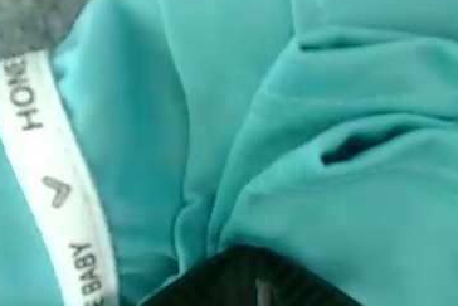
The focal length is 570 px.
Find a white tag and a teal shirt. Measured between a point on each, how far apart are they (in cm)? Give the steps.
White tag: pixel (29, 115), depth ≈ 9.7 cm
Teal shirt: pixel (413, 88), depth ≈ 10.5 cm
Offset across the image ≈ 6.8 cm
Depth offset = 10.5 - 9.7 = 0.8 cm
Total distance = sqrt(offset across the image^2 + depth offset^2) = sqrt(6.8^2 + 0.8^2) = 6.8 cm
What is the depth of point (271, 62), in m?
0.104
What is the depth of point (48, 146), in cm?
9.9
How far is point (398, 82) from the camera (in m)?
0.104
